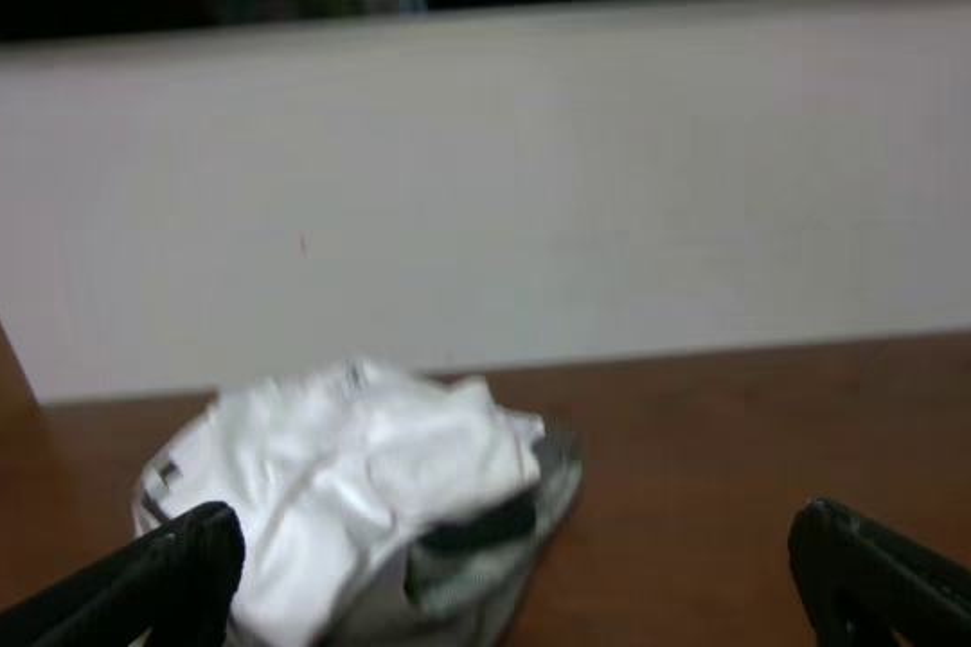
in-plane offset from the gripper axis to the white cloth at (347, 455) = 0.095m to the left and 0.137m down
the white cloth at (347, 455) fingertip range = 0.251m
